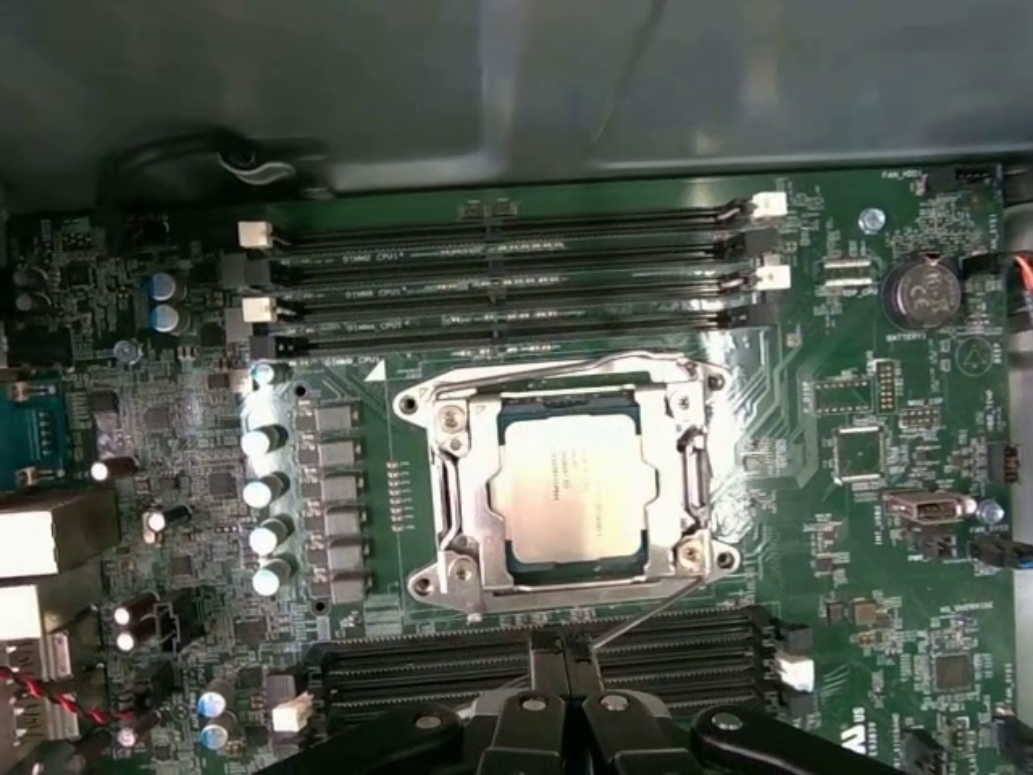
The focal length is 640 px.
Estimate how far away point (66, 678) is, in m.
0.179
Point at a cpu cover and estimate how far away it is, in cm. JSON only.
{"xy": [460, 485], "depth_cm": 19.0}
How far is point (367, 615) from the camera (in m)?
0.196
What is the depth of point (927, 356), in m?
0.201
